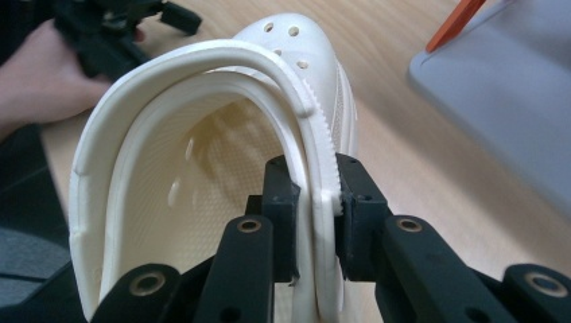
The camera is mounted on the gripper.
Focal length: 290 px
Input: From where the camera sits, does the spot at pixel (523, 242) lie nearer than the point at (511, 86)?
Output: yes
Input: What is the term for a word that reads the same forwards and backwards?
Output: A palindrome
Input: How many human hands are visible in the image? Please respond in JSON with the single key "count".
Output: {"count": 1}
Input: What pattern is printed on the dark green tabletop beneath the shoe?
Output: The tabletop is not dark green; it is a light wood colour.
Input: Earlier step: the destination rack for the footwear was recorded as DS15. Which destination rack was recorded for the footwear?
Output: The destination rack was recorded as DS15.
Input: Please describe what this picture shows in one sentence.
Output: The black jaws of a gripper are closed on the edge of a white, clog-style shoe with round holes in its top, above a table.
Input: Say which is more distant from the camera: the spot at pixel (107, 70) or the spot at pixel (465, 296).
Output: the spot at pixel (107, 70)
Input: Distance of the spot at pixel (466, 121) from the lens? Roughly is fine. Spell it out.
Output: twenty-four centimetres
